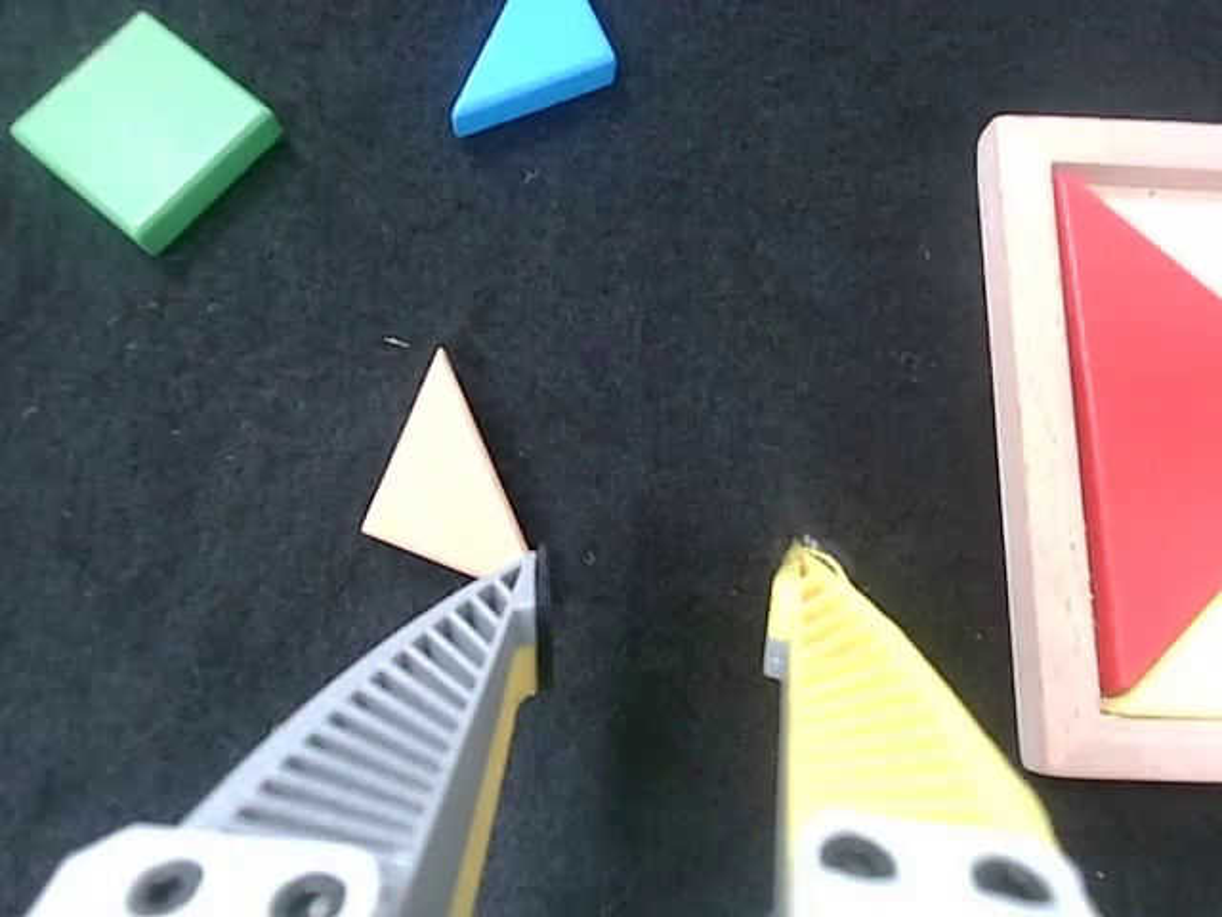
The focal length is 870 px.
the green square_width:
0.036 meters.
